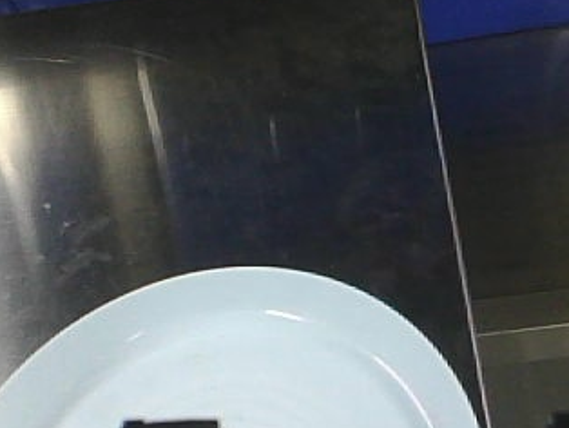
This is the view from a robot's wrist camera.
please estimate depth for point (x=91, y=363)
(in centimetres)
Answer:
About 34.6 cm
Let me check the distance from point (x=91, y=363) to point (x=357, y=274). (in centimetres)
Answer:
About 10.8 cm
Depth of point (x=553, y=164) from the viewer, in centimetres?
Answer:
About 94.5 cm
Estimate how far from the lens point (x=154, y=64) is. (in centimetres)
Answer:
About 47.6 cm
